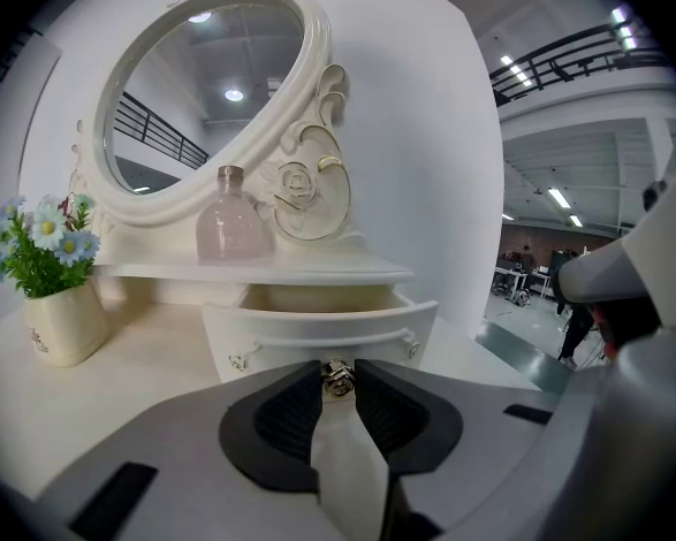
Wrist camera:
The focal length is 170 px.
Can you tell me which is farther away, point 230,231 or the small metal knob located at 338,380? Answer in a sentence.
=> It would be point 230,231.
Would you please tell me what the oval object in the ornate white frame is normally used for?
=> Viewing one's reflection
What distance is the drawer located at 319,326 from the camera at? Tell me briefly.
=> Maybe 10.3 centimetres.
Check the photo: how much farther is the pink bottle located at 232,218 than point 385,325? Tell me briefly.
=> 5.6 centimetres.
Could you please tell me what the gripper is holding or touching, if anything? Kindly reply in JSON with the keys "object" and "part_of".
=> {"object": "knob", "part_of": "drawer"}
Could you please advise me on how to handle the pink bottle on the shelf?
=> Grasp it gently around the body and keep it upright, as it may be breakable.
